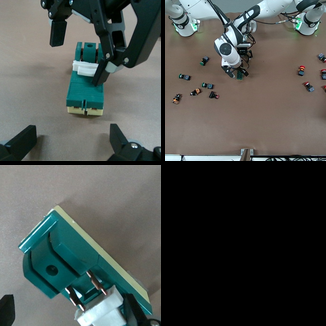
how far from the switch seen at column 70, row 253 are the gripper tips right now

My estimate: 63 mm.

